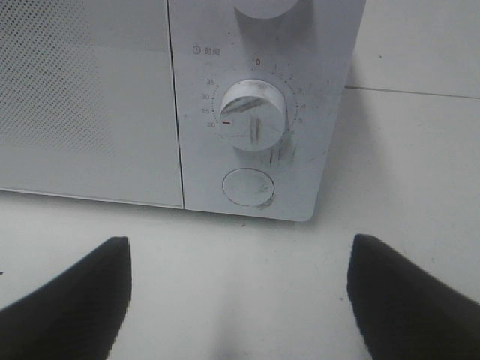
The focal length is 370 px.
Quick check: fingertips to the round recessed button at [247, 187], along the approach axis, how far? Around 5in.
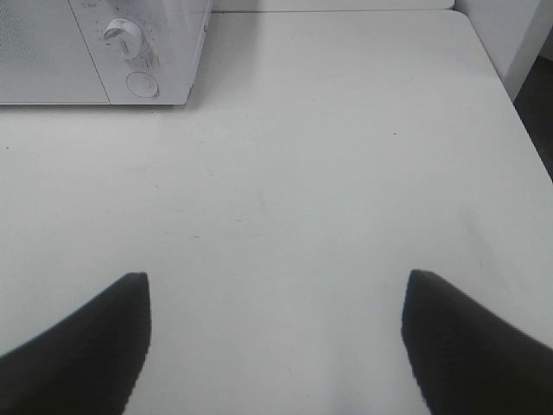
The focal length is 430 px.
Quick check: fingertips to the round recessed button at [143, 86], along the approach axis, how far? Around 16in.
